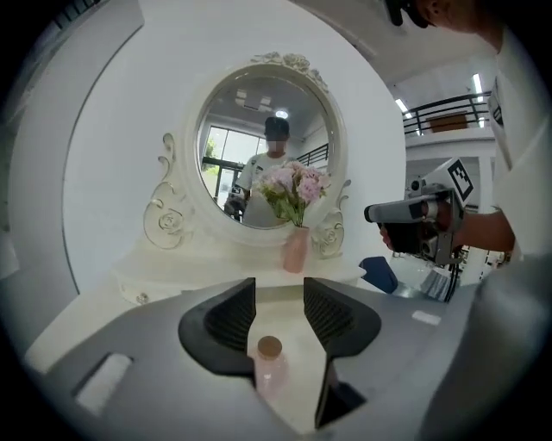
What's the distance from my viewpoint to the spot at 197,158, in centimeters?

Maybe 28.8 centimeters.

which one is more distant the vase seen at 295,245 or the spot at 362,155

Probably the spot at 362,155.

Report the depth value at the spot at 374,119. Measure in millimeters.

464 millimeters from the camera.

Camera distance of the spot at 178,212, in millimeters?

Around 287 millimeters.

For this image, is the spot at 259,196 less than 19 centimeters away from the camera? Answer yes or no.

No

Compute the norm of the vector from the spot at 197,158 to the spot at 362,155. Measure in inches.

Around 24.1 inches, point to point.

